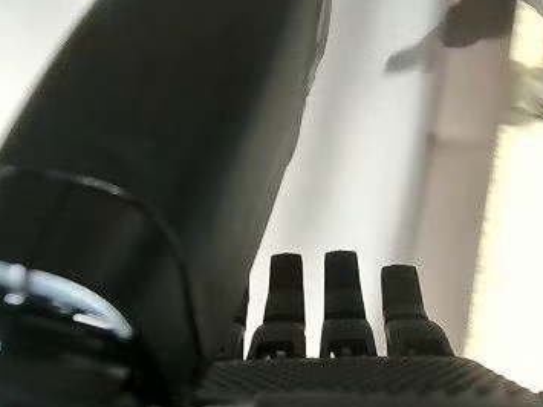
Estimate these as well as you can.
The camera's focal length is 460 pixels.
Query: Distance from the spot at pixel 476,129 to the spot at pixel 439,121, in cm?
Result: 4.2 cm.
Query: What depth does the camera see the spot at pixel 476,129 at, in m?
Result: 0.445 m.
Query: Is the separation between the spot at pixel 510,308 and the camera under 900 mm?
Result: Yes.
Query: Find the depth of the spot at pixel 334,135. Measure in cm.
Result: 36.4 cm.
